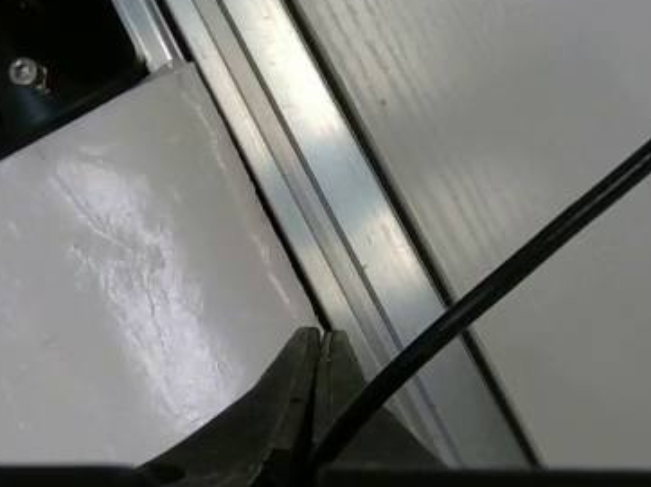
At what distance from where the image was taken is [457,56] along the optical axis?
23.9cm

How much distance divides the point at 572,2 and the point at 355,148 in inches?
3.48

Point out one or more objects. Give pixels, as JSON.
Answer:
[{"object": "cable", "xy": [621, 171]}]

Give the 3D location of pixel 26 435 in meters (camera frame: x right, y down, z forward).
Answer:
(-0.101, 0.065, 0.240)

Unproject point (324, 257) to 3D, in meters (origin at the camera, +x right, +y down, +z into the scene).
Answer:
(0.000, 0.005, 0.241)

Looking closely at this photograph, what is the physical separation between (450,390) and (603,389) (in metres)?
0.049

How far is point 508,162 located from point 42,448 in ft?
0.603

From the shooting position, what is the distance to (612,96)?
9.12 inches

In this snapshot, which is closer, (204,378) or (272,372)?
(272,372)

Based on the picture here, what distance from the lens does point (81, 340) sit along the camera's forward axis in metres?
0.240

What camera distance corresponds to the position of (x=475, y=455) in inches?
9.04

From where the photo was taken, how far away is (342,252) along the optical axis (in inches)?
9.46

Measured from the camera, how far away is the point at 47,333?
0.242 meters

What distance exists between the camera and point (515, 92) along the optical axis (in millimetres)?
236

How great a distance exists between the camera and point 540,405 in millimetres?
226

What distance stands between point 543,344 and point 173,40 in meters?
0.166

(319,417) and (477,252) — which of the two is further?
(477,252)
